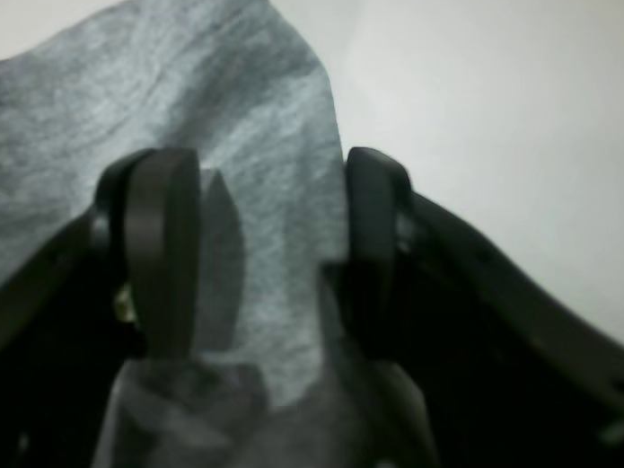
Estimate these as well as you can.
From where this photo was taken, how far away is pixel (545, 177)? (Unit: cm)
12.6 centimeters.

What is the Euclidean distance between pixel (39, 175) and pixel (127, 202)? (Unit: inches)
2.7 inches.

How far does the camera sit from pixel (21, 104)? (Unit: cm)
13.5 centimeters.

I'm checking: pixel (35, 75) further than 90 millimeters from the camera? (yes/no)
Yes.

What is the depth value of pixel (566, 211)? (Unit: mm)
126 millimeters.

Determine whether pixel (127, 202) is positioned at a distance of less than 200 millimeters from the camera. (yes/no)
Yes.

